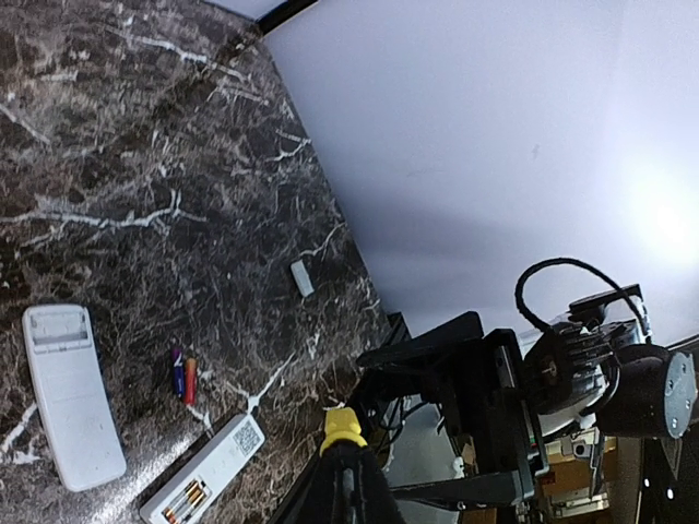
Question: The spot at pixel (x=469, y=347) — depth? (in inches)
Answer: Maybe 9.0 inches.

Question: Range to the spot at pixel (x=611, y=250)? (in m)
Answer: Approximately 0.611 meters.

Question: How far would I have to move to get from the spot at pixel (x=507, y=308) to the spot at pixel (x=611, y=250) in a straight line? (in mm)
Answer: Around 253 millimeters.

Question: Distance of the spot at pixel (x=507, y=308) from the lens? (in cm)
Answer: The depth is 73.0 centimeters.

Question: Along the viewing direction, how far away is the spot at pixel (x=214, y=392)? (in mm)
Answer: 337 millimeters, roughly.

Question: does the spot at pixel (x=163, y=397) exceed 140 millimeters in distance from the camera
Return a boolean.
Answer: true

